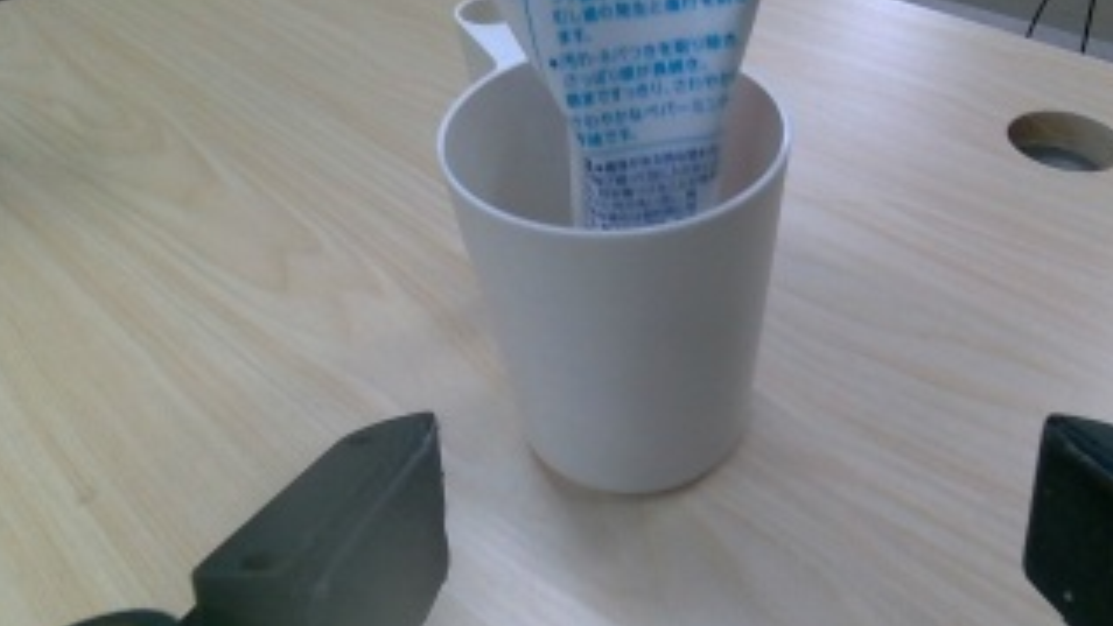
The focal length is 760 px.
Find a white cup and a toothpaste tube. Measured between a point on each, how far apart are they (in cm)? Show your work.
White cup: at (624, 309), depth ≈ 15.5 cm
Toothpaste tube: at (635, 47), depth ≈ 13.4 cm
Gap across the image ≈ 4.4 cm
Depth gap = 15.5 - 13.4 = 2.1 cm
Distance = √(gap across the image² + depth gap²) = √(4.4² + 2.1²) = 4.9 cm
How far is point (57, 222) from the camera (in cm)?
31.4
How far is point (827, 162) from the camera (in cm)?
32.5
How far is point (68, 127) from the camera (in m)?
0.364
